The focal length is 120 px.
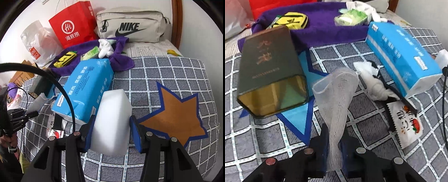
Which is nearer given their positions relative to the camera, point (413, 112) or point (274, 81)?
point (274, 81)

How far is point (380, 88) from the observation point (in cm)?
16.2

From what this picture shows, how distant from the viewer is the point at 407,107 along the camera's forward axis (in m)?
0.160

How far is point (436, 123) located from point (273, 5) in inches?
20.54

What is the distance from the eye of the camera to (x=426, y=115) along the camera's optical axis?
0.170 m

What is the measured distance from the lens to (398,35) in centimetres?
19.0

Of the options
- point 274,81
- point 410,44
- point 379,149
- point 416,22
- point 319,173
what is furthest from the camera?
point 416,22

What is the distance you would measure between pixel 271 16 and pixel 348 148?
0.395 meters

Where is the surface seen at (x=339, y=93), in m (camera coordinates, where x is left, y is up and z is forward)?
(-0.003, -0.002, 0.117)

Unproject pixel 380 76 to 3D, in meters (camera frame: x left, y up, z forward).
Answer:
(-0.075, 0.026, 0.200)

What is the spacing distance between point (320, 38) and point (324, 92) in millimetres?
135

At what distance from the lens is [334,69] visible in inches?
7.75

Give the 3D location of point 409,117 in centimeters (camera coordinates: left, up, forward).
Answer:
(-10.5, -3.7, 15.0)

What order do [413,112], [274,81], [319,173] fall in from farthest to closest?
[413,112] > [274,81] > [319,173]

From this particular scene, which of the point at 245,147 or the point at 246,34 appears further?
the point at 246,34

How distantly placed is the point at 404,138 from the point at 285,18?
0.331m

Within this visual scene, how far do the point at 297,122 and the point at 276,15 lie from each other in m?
0.339

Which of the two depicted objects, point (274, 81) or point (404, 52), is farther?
point (404, 52)

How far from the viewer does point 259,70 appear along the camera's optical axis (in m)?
0.109

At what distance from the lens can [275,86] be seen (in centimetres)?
11.0

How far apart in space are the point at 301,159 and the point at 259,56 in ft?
0.400

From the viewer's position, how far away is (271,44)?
0.133 metres

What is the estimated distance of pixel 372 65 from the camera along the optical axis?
21.4 centimetres
